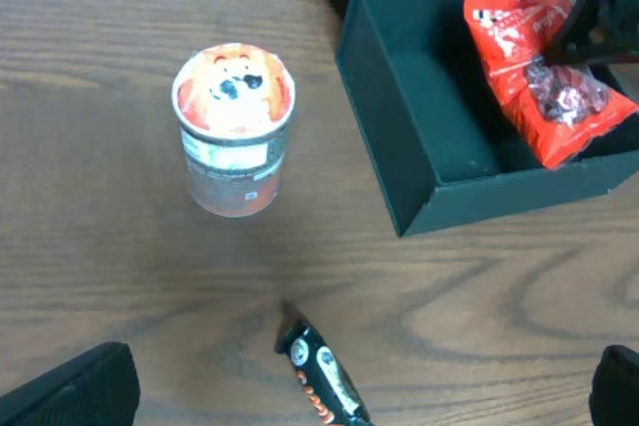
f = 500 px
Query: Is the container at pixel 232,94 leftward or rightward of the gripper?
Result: left
